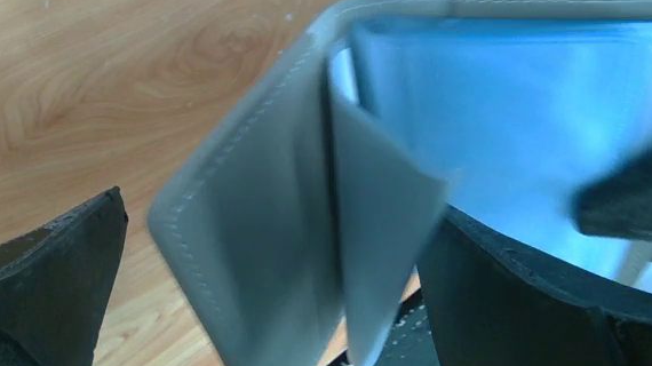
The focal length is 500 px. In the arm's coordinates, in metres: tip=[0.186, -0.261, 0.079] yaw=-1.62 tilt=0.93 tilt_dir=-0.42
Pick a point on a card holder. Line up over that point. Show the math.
Card holder: pixel (248, 212)
Going straight down, the gripper lands at: (198, 178)
Gap right in the image ≈ -0.025 m, after correcting for the viewing angle (in raw pixels, the point is right of the landing spot)
Gap up in the image ≈ 0.007 m, after correcting for the viewing angle (in raw pixels, the point is below the landing spot)
Image right, in the arm's axes = (cos(yaw), sin(yaw)) = (cos(-1.62), sin(-1.62)) = (-0.049, -0.999)
Image up, in the arm's axes = (-sin(yaw), cos(yaw)) = (0.999, -0.049)
Move = gap right × image right + gap up × image up = -0.025 × (-0.049, -0.999) + 0.007 × (0.999, -0.049) = (0.008, 0.025) m
New position = tip + move = (0.186, -0.261) + (0.008, 0.025) = (0.194, -0.236) m
Length of the move = √(0.008² + 0.025²) = 0.026 m
Lined up before the move (within 0.02 m)? 0.026 ≥ 0.02, so no
